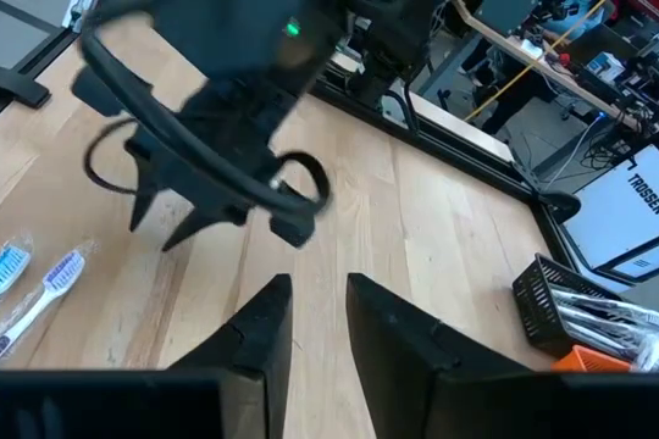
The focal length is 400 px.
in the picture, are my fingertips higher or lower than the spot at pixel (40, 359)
Higher.

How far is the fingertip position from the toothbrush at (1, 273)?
22.7cm.

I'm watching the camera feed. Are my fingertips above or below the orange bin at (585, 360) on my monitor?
Above.

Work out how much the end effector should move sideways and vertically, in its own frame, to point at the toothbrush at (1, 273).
Left by 18.3cm, down by 6.0cm.

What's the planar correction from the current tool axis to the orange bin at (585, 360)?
Right by 30.1cm, down by 21.6cm.

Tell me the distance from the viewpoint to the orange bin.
39.6cm.

